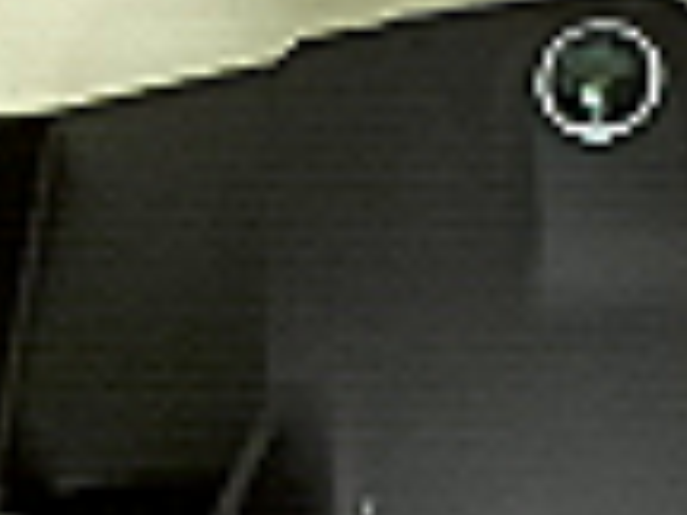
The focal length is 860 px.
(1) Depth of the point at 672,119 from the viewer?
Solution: approx. 36.0 cm
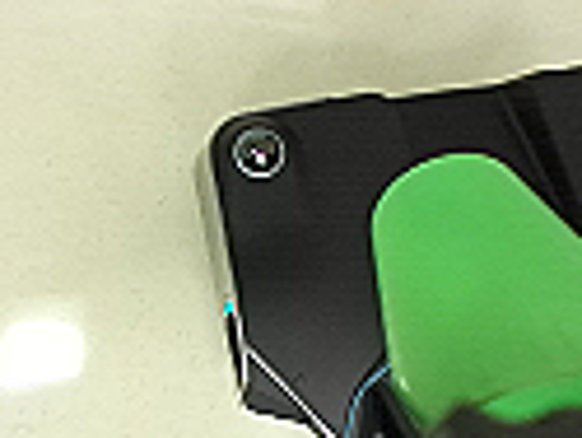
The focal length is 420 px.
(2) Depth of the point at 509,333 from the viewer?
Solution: approx. 11.5 cm
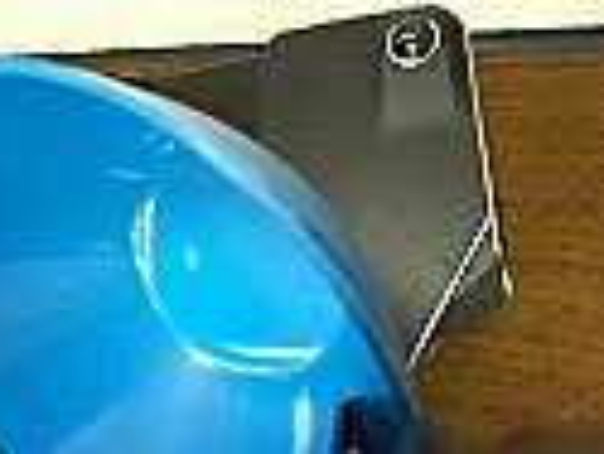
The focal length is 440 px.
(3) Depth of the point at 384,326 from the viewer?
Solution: approx. 9.9 cm
